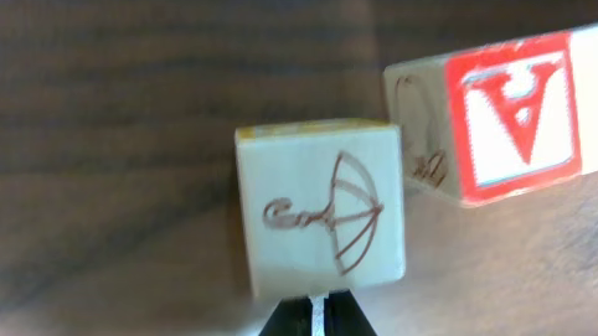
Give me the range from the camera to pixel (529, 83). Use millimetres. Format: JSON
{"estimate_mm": 77}
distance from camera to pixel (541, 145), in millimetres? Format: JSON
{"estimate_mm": 80}
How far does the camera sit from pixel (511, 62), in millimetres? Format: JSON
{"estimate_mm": 76}
